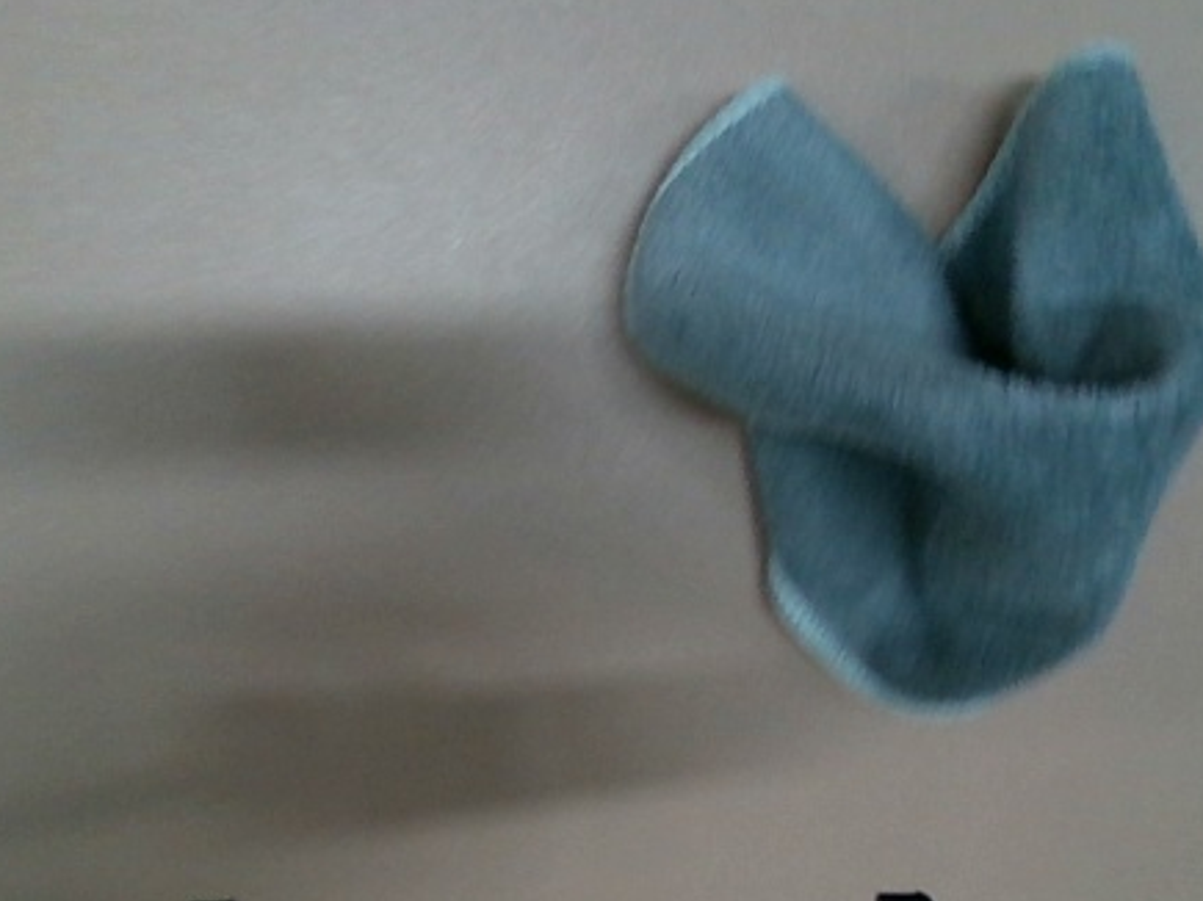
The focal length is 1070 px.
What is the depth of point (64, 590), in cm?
24.0
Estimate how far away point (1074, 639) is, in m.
0.253
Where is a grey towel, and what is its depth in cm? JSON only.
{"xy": [974, 410], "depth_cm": 21.5}
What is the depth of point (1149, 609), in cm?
29.5
